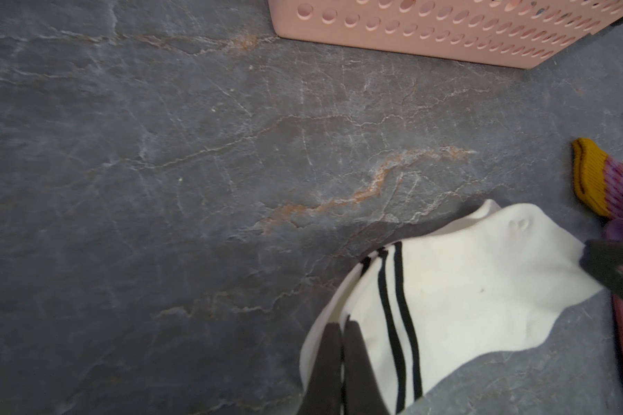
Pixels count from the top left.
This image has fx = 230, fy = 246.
The white sock at x=481, y=287 is located 4 in from the end effector's fingertips.
Right now, the pink basket at x=513, y=33 is 9 in from the gripper tips.
